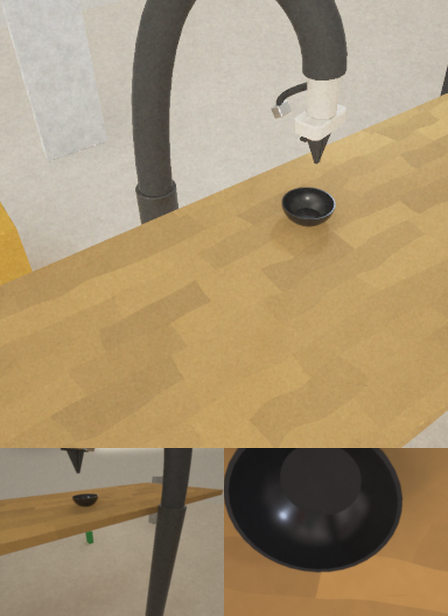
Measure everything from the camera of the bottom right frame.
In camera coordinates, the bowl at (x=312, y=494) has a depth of 21.3 centimetres.
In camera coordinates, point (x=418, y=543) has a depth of 23.9 centimetres.
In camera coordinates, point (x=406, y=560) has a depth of 25.1 centimetres.
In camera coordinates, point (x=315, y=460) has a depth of 19.7 centimetres.
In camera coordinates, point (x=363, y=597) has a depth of 28.1 centimetres.
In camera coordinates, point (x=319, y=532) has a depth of 22.2 centimetres.
